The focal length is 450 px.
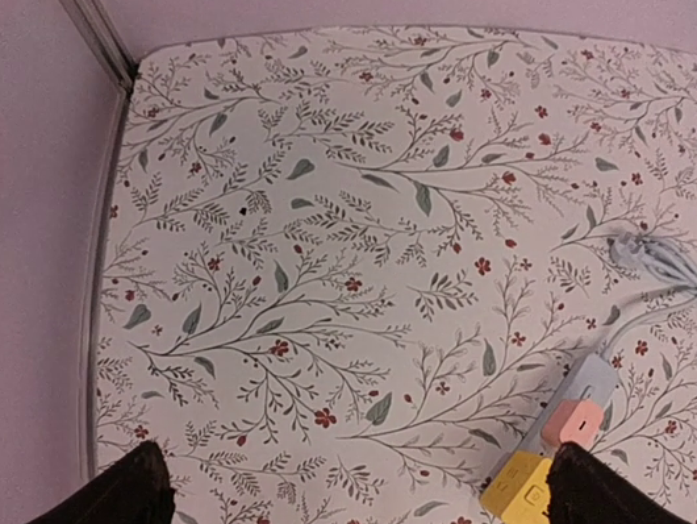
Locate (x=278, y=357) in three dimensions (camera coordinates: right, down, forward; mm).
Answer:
(-65, 88, 404)

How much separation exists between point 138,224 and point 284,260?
0.17 metres

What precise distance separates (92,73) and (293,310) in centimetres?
40.3

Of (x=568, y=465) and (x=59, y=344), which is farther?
(x=59, y=344)

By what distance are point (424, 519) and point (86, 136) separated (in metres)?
0.56

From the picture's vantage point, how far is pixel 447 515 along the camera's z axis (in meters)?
0.36

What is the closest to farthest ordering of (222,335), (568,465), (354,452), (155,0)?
1. (568,465)
2. (354,452)
3. (222,335)
4. (155,0)

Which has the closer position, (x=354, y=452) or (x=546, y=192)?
(x=354, y=452)

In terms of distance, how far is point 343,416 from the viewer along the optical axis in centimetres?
38.7

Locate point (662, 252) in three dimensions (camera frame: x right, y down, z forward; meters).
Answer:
(0.329, -0.007, 0.393)

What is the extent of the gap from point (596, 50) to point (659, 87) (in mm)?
107

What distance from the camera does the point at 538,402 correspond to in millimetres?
385

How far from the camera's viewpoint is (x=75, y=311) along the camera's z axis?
445mm

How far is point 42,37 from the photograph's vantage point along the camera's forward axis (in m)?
0.36

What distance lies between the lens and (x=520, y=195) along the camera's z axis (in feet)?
1.47

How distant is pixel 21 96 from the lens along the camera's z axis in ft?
1.14

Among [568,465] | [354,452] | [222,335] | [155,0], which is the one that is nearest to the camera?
[568,465]

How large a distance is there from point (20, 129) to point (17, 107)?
0.89 inches

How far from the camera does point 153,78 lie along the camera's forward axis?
0.50m

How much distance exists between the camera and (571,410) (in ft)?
1.05

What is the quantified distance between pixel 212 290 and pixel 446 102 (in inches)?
12.90

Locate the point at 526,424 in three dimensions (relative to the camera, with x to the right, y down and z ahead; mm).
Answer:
(166, 154, 381)

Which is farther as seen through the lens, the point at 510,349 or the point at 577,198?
the point at 577,198
